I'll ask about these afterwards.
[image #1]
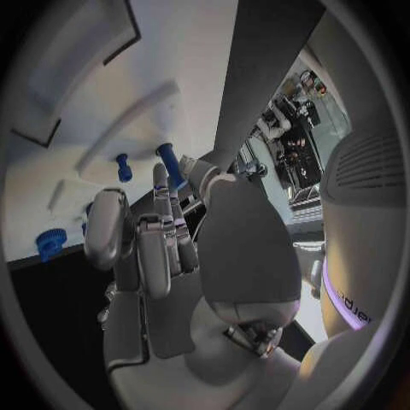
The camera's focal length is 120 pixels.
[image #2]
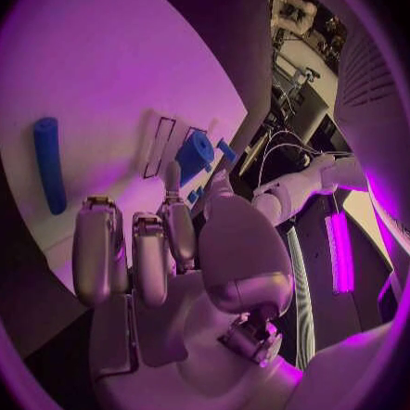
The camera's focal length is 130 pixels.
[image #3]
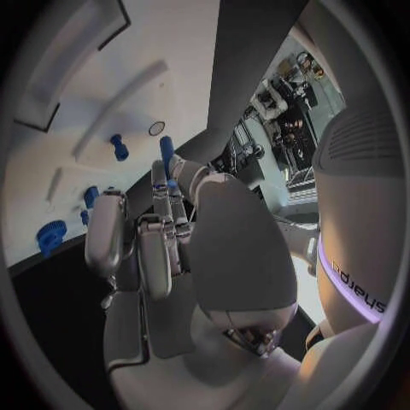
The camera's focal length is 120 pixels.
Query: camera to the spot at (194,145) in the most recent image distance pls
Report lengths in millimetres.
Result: 277 mm.
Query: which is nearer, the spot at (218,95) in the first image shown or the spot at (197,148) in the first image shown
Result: The spot at (218,95) in the first image shown.
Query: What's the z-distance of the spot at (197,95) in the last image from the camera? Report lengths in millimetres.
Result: 123 mm.
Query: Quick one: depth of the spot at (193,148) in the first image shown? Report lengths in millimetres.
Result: 183 mm.
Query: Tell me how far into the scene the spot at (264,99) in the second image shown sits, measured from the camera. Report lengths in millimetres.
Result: 345 mm.
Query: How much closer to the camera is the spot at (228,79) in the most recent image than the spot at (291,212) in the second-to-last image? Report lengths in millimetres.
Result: 226 mm.
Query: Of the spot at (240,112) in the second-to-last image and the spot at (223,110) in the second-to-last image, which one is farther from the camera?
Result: The spot at (240,112) in the second-to-last image.
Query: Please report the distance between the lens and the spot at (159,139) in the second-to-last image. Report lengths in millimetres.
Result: 104 mm.
